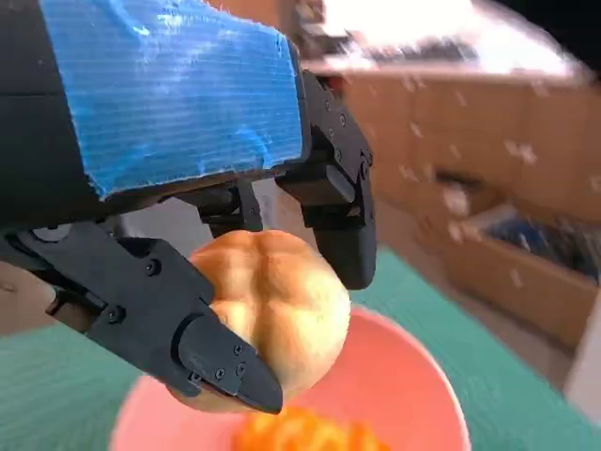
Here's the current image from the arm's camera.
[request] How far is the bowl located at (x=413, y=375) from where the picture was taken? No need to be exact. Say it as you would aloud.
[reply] twenty-five centimetres
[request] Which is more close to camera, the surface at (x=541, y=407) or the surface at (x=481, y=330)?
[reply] the surface at (x=541, y=407)
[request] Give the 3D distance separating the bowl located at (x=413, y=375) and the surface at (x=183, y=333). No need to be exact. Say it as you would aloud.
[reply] twenty-one centimetres
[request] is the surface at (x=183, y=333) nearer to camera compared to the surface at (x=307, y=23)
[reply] yes
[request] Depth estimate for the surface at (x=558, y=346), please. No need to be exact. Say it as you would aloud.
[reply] one hundred nineteen centimetres
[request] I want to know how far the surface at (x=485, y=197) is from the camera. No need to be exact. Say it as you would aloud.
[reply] one hundred fifty-two centimetres
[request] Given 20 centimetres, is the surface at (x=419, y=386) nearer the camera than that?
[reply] no
